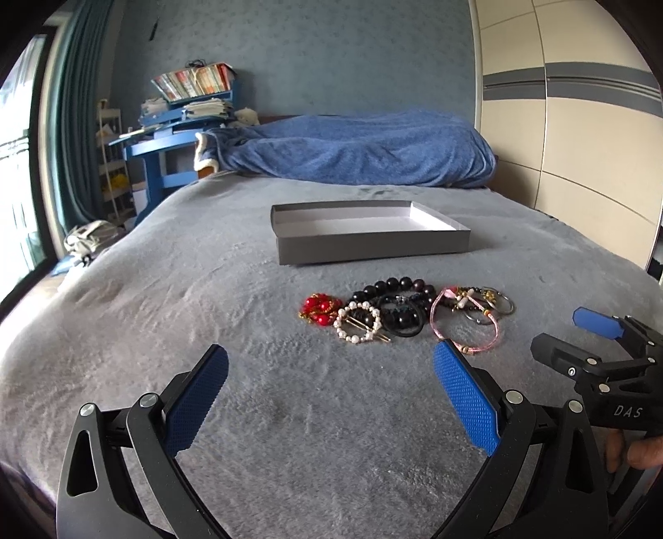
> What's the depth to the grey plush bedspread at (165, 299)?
24.4 centimetres
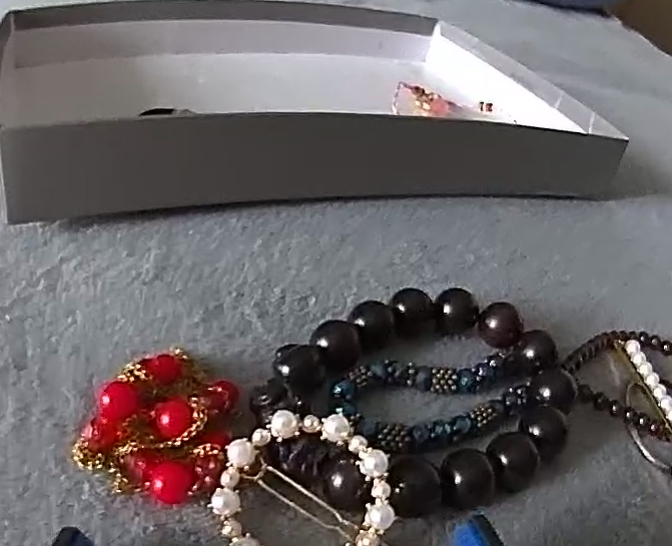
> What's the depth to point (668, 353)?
21.7 centimetres
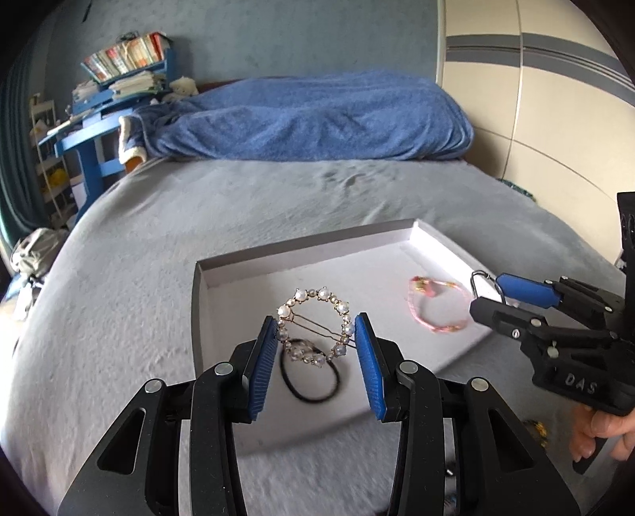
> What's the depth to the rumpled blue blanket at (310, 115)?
74.6 centimetres
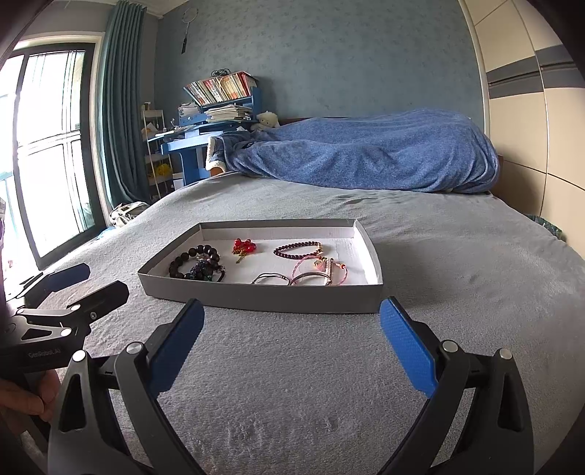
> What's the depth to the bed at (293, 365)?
16.8 centimetres
